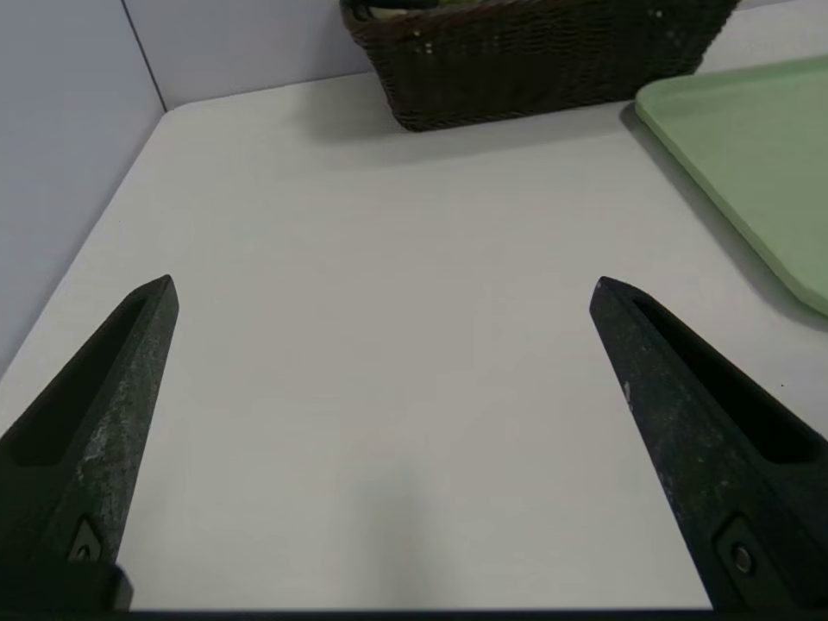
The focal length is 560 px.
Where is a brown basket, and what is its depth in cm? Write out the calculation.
Position in the image: (495, 59)
Edges: (373, 65), (697, 65)
Span in pixels = 697 - 373 = 324 px
Real span: about 24.0 cm
Depth = focal length * real span / span in pixels = 560 * 24.0 / 324 = 41.5 cm
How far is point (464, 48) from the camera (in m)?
0.390
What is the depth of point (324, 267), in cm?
35.4
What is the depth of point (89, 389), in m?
0.088
